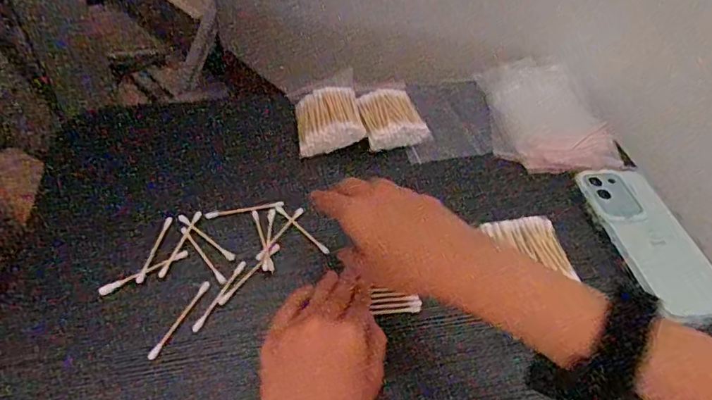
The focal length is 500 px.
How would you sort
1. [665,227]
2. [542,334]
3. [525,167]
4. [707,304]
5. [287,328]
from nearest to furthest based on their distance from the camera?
1. [542,334]
2. [287,328]
3. [707,304]
4. [665,227]
5. [525,167]

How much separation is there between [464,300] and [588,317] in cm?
6.6

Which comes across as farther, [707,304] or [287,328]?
[707,304]

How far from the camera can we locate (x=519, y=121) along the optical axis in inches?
20.56

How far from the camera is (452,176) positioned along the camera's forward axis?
502 millimetres

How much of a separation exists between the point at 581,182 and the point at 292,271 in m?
0.29

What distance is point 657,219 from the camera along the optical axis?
449 millimetres

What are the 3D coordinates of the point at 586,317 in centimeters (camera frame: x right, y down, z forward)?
(11.6, 5.9, 25.2)

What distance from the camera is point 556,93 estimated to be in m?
0.55

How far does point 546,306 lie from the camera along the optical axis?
0.871ft

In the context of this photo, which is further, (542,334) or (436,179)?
(436,179)

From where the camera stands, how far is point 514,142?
0.52 meters

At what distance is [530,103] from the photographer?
1.748 feet

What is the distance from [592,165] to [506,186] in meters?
0.09

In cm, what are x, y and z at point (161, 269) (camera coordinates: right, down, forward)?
(-15.8, 5.6, 40.5)

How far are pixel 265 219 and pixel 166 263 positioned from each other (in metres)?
0.09

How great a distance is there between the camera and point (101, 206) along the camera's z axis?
479 mm

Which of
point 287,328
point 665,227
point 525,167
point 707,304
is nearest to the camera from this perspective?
point 287,328

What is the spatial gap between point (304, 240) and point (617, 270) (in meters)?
0.27

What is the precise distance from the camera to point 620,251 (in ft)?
1.43

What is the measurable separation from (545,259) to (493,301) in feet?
0.49

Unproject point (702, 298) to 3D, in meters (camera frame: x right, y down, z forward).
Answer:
(0.281, 0.080, 0.405)

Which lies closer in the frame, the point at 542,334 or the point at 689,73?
the point at 542,334
